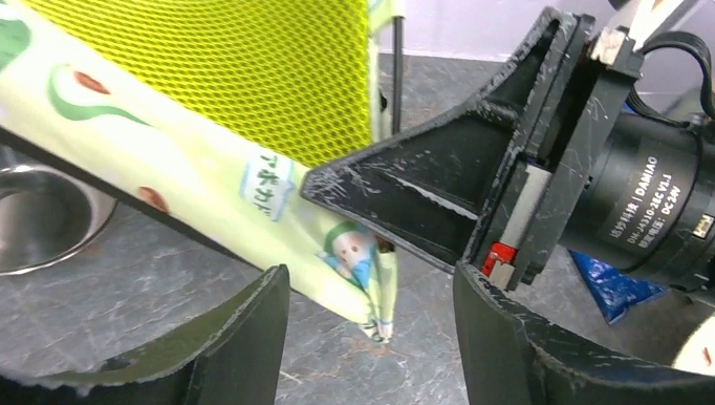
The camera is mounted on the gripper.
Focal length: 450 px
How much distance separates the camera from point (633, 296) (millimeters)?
501mm.
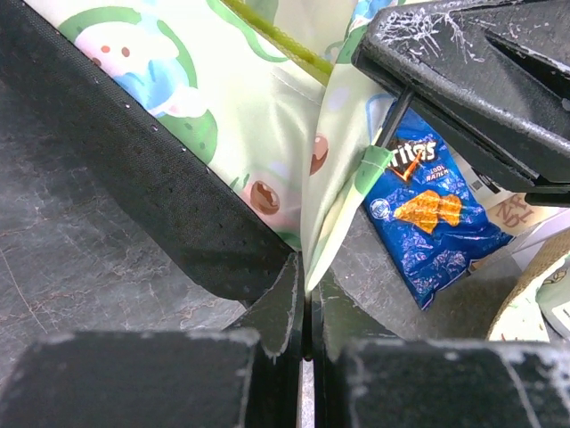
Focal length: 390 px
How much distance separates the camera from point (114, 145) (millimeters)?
153mm.
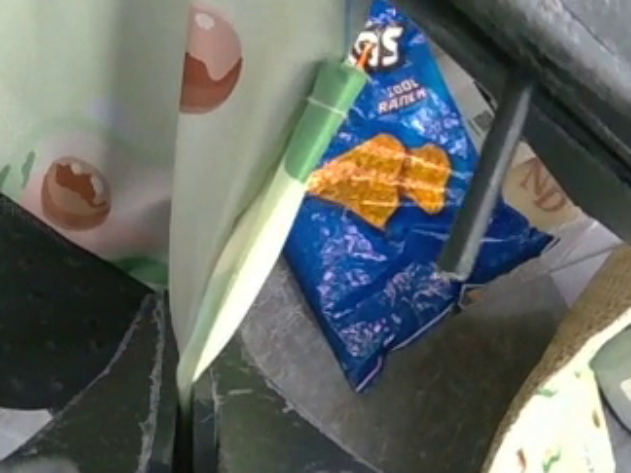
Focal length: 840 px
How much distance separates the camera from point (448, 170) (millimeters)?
565mm.
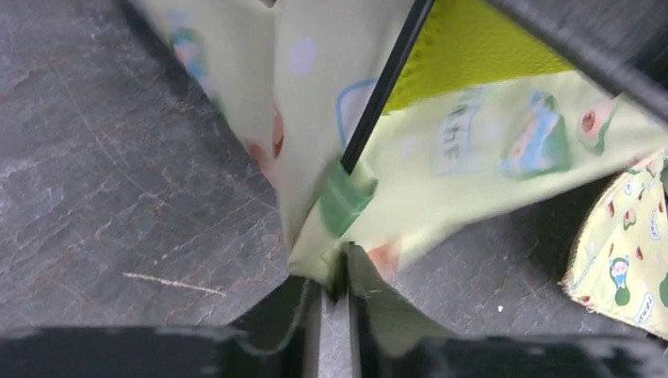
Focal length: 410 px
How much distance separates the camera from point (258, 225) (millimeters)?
322mm.
